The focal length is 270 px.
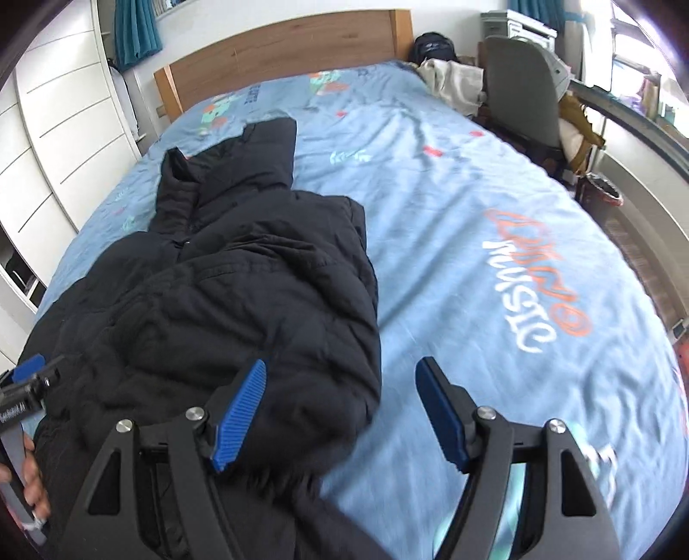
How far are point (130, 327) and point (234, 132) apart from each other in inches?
35.15

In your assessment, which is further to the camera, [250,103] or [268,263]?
[250,103]

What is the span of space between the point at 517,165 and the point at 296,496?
0.641m

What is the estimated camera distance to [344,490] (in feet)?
0.498

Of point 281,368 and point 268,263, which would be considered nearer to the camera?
point 281,368

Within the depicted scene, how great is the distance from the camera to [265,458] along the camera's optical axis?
0.410 feet

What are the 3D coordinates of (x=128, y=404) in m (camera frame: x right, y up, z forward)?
(-0.155, -0.083, 0.133)

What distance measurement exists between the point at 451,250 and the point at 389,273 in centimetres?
8.0

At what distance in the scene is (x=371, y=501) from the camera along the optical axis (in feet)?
0.473

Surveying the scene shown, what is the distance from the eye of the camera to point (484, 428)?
0.209ft

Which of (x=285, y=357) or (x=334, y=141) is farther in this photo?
(x=334, y=141)

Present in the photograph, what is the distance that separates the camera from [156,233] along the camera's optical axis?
33.3 cm

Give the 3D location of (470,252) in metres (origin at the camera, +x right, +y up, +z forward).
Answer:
(0.148, 0.044, 0.276)

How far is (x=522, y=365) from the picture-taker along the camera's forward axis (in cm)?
18.6

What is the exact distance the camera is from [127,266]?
0.290m

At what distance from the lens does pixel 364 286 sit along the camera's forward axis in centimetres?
19.7

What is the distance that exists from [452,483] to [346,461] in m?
0.082
